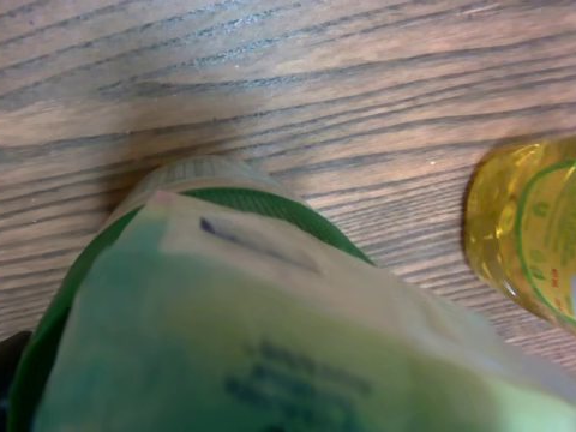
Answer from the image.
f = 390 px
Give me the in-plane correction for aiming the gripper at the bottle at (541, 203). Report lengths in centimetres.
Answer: Right by 9.3 centimetres, up by 2.5 centimetres
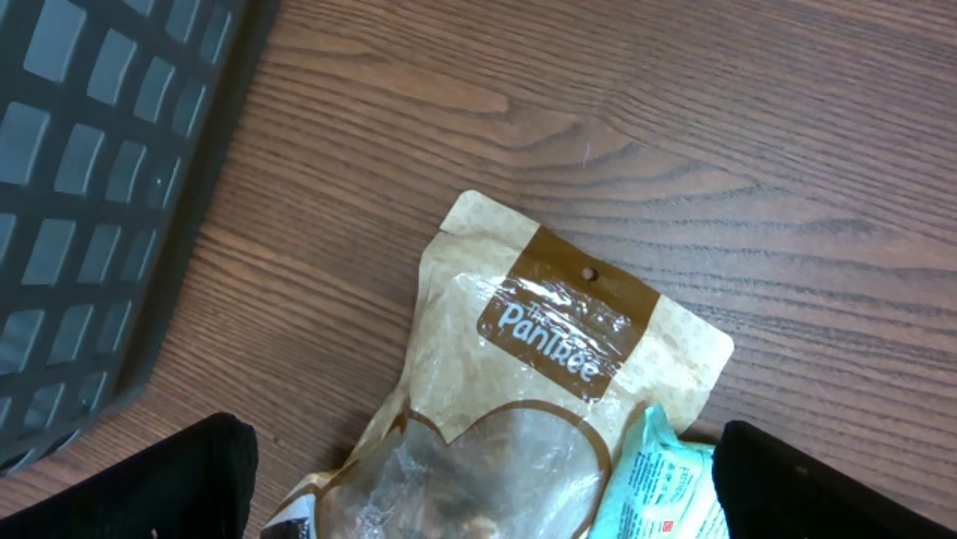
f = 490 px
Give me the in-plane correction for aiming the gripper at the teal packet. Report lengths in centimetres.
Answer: Right by 7.9 centimetres, down by 11.0 centimetres
